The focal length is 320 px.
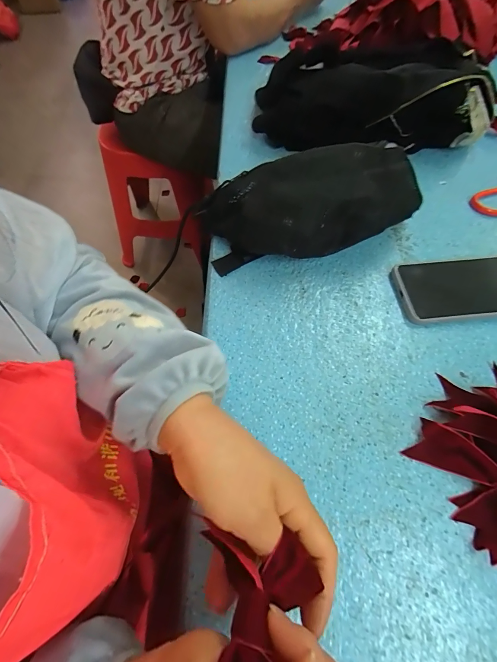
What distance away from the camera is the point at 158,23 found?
55.0 cm

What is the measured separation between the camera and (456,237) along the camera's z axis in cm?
41.5

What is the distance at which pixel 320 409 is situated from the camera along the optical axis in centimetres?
31.9

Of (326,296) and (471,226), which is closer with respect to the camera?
(326,296)

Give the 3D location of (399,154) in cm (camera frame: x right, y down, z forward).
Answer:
(19.1, -22.4, 38.9)

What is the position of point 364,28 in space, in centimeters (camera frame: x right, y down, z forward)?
(20.9, -54.9, 53.7)

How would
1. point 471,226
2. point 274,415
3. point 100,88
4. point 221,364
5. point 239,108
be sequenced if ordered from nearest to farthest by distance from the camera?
point 221,364
point 274,415
point 471,226
point 239,108
point 100,88

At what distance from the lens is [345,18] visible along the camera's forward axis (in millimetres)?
583

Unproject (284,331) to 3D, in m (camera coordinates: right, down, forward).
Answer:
(0.039, -0.002, 0.352)

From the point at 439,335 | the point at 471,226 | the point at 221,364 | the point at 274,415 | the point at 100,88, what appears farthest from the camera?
the point at 100,88

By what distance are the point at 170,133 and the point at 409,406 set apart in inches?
29.04

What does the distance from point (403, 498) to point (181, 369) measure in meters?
0.22

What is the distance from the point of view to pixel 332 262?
0.39 metres

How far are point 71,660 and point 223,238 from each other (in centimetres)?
36.7

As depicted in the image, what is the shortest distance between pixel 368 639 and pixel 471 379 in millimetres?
238

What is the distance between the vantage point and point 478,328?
1.182 feet

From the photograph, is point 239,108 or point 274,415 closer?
point 274,415

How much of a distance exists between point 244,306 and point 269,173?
0.15 m

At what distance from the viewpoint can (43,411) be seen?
20.8cm

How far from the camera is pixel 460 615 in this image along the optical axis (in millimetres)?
260

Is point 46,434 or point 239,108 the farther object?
point 239,108

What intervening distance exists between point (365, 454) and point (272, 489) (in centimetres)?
14.1

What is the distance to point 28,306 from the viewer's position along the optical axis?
24.1cm
